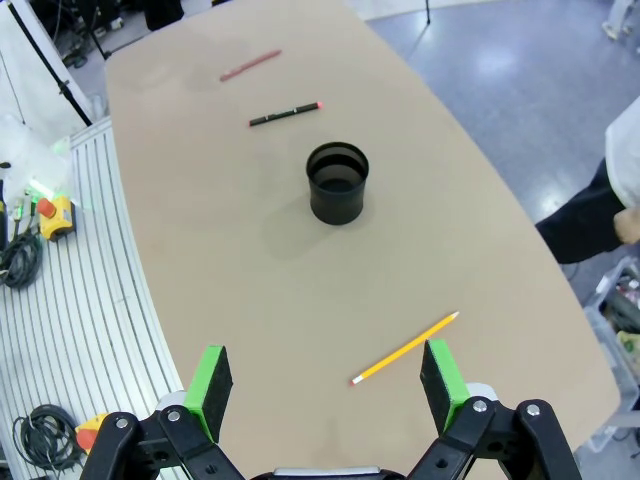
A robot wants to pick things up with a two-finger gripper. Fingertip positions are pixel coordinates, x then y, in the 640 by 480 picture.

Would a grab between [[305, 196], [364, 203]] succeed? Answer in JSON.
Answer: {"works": true}

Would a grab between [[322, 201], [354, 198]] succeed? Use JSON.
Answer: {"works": false, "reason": "too_narrow"}

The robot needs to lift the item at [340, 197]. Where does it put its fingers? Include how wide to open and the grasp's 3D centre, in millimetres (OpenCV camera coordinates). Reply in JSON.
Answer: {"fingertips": [[307, 201], [368, 199]], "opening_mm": 83, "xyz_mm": [23, -68, 487]}

